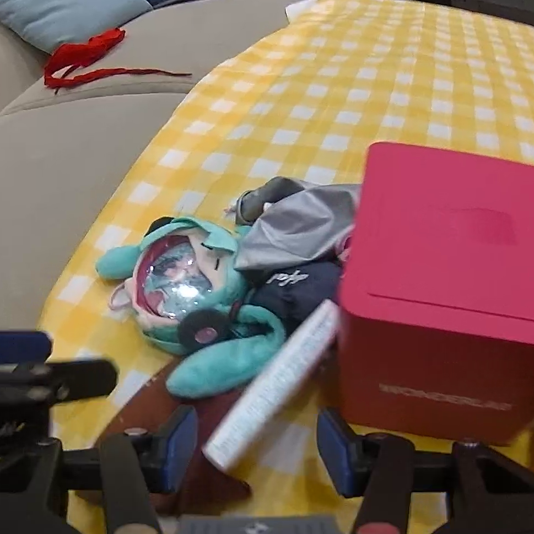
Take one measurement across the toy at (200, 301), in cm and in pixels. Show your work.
Actual span ≈ 8.1 cm
Edge pixels: (145, 337), (242, 275)
Span in pixels = √((242 − 145)² + (337 − 275)²) = 115 px
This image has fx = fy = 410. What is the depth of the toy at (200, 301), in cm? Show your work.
Distance from the camera = focal length × actual span ÷ span in pixels = 410 × 8.1 ÷ 115 = 28.9 cm
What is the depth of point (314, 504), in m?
0.217
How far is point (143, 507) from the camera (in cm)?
6.4
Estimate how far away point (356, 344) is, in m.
0.166
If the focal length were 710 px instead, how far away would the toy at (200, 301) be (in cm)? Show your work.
Distance from the camera = focal length × actual span ÷ span in pixels = 710 × 8.1 ÷ 115 = 50.0 cm
